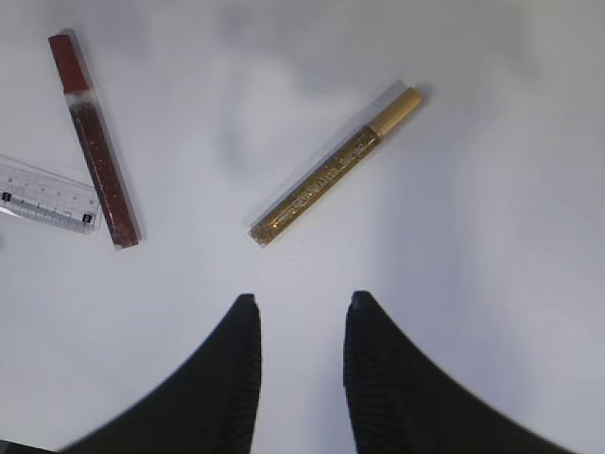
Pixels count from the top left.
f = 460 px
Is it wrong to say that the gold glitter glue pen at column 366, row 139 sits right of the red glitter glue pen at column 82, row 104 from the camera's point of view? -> no
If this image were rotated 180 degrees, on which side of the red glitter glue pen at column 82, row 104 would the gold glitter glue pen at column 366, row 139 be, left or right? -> left
